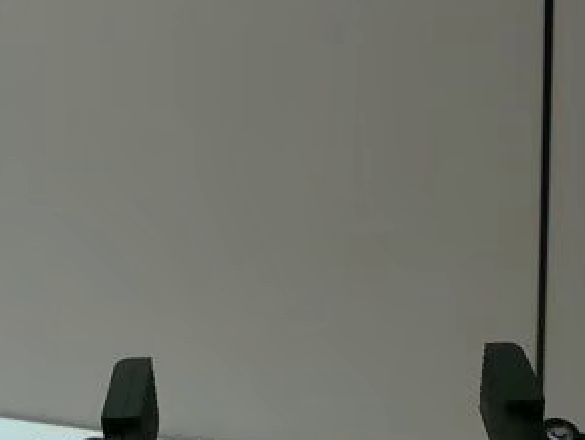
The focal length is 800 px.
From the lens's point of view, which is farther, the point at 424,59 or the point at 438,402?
the point at 438,402

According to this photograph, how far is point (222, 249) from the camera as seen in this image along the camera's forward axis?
1.594 ft

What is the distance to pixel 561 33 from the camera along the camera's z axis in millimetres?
380

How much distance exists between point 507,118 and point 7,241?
0.33 m

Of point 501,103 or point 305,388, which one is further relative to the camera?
point 305,388

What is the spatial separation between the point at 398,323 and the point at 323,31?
0.579ft

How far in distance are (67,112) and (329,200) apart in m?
0.17

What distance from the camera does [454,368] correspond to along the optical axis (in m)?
0.47

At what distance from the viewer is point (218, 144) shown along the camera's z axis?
459mm

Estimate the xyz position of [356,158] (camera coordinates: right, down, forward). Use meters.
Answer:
(0.035, -0.035, 0.438)

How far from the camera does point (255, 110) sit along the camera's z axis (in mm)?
443

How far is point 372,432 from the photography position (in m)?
0.51

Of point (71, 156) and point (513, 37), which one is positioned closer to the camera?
point (513, 37)

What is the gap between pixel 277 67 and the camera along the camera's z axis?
0.43 metres

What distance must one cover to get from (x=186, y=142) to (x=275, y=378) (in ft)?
0.53

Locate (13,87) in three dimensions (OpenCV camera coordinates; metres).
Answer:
(-0.171, -0.081, 0.482)

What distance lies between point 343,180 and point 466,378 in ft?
0.46

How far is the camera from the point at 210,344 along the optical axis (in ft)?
1.70

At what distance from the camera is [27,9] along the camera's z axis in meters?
0.46

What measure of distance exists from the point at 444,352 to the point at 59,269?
0.25m

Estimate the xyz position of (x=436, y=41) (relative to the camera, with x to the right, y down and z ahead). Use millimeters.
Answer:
(74, -92, 399)
